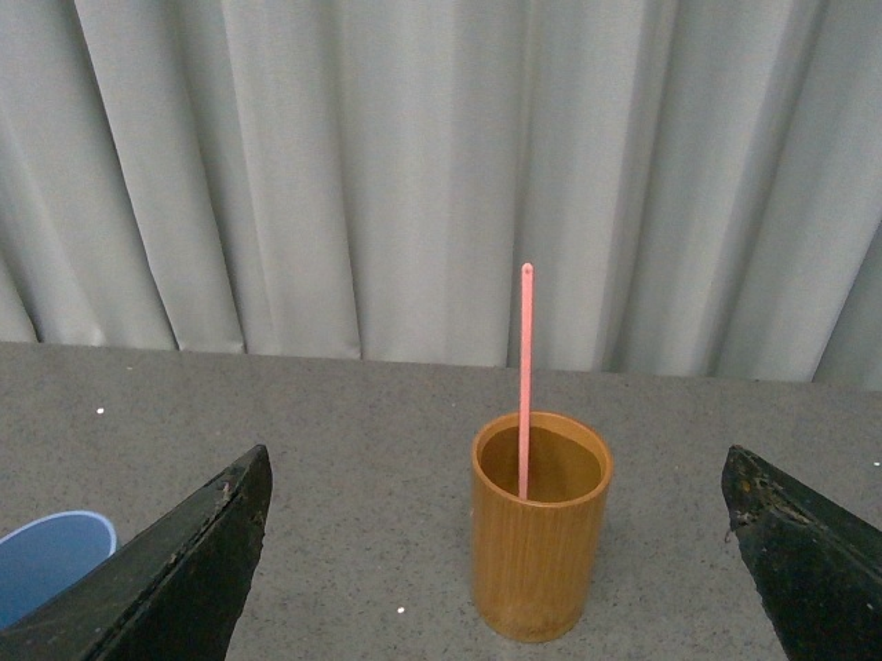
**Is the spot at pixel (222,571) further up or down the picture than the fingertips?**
down

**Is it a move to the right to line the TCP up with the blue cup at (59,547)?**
no

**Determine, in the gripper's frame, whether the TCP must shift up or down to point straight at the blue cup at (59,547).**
down

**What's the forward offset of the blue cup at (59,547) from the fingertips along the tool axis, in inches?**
5

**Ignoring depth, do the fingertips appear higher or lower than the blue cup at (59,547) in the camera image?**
higher

